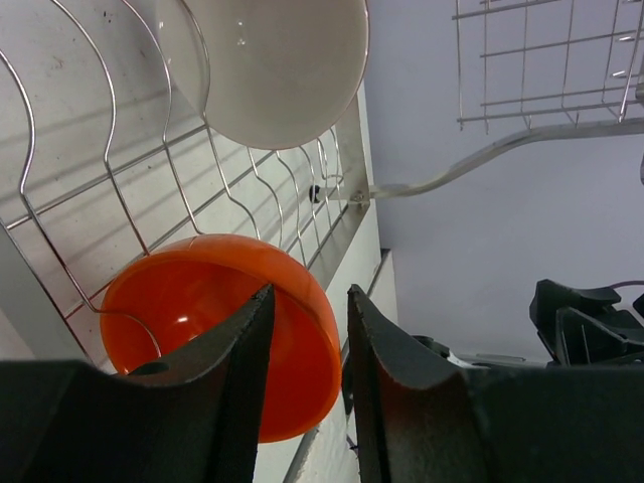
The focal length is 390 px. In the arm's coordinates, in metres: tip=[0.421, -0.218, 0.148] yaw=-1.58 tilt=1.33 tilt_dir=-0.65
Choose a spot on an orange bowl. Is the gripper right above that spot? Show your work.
Orange bowl: pixel (184, 289)
Where the gripper would land: (149, 301)
Gap right in the image ≈ 0.014 m
Gap up in the image ≈ 0.005 m
Image right, in the arm's axes = (cos(yaw), sin(yaw)) = (cos(-1.58), sin(-1.58)) = (-0.009, -1.000)
Image up, in the arm's axes = (-sin(yaw), cos(yaw)) = (1.000, -0.009)
Move = gap right * image right + gap up * image up = 0.014 * (-0.009, -1.000) + 0.005 * (1.000, -0.009) = (0.005, -0.014) m
New position = tip + move = (0.421, -0.218) + (0.005, -0.014) = (0.426, -0.232) m
Length of the move = sqrt(0.005^2 + (-0.014)^2) = 0.015 m
Lined up (within 0.02 m)? 0.015 < 0.02, so yes
